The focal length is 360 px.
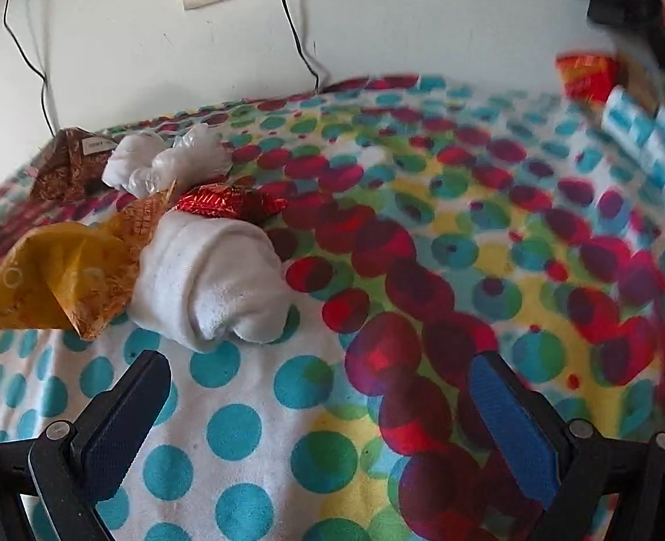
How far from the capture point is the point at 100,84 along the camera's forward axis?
12.80 inches

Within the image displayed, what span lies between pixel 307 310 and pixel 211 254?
0.052m

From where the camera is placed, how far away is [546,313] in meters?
0.137

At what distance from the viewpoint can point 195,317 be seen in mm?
130

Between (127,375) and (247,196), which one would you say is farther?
(247,196)

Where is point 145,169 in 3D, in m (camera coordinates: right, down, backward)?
(-0.124, -0.066, -0.206)

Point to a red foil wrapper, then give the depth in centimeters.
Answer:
[228,201], 16.3 centimeters

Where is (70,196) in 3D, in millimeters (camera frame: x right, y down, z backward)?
(-238, -64, -254)

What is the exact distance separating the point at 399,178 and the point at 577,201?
0.115 meters

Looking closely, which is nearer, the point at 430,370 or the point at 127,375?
the point at 127,375

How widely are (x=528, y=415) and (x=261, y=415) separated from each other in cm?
9.8

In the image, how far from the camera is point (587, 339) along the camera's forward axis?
0.409ft

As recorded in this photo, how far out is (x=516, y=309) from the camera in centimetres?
14.3

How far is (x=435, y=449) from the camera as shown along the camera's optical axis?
10.4cm

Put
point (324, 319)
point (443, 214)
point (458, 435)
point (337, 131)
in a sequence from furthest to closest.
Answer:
point (337, 131) > point (443, 214) > point (324, 319) > point (458, 435)

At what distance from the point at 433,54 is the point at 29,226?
0.437 meters

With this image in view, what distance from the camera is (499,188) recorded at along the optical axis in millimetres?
194

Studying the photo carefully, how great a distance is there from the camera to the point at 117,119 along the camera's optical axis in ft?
1.197

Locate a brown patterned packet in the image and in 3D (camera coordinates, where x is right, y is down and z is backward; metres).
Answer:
(70,166), at (-0.227, -0.087, -0.237)
